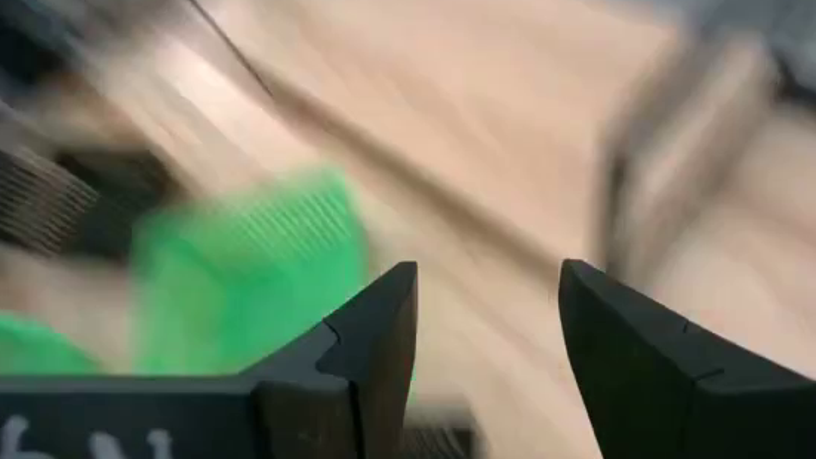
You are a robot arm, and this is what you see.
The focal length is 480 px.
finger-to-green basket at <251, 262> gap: 296 mm.
